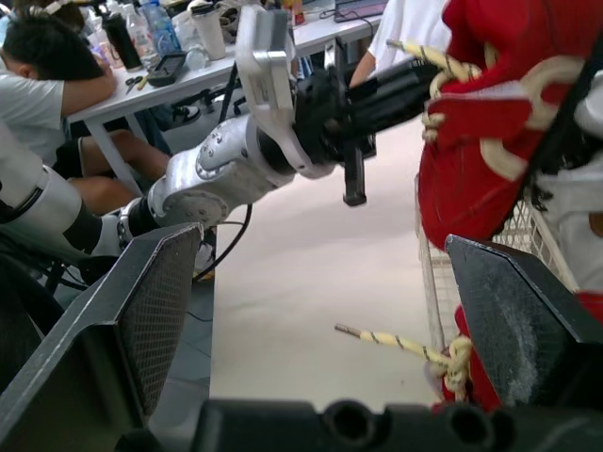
(1) How much distance separates the camera from the spot at x=272, y=286, in inches? Digits only.
Solution: 15.7
(2) How much farther than the spot at x=133, y=268 is the spot at x=450, y=386 from the camera, in inches? Digits only.
Solution: 3.7
(3) How far away does the spot at x=113, y=35 sit from the point where this was shot, in inches? Digits only.
Solution: 45.0
(4) The spot at x=558, y=312 is how far from the camera, in inches? Digits only.
Solution: 2.5
(5) How far are the spot at x=450, y=386 and the spot at x=215, y=35 from each other, in inches? Digits only.
Solution: 47.5
(6) Depth estimate for the spot at x=215, y=35, please. Answer in inches. Digits only.
Solution: 44.1
(7) Please compute the straight-line distance between the spot at x=113, y=35 and the spot at x=133, y=268. Answer in inches. Digits only.
Solution: 53.3
(8) What's the camera depth reading for the spot at x=301, y=282, in inches? Digits only.
Solution: 15.5
